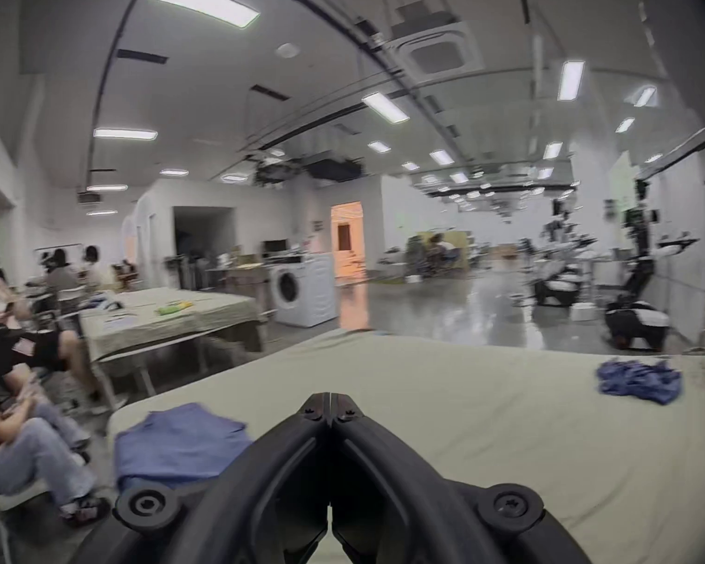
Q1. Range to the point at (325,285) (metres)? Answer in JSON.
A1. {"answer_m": 3.144}

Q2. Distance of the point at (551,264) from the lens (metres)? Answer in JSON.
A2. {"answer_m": 3.240}

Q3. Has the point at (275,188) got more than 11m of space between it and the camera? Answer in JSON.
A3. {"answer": false}

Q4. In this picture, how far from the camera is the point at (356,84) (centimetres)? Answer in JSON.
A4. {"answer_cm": 541.7}

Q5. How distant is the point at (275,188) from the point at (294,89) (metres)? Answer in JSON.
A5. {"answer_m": 3.151}

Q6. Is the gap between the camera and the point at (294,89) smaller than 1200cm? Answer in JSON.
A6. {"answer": true}

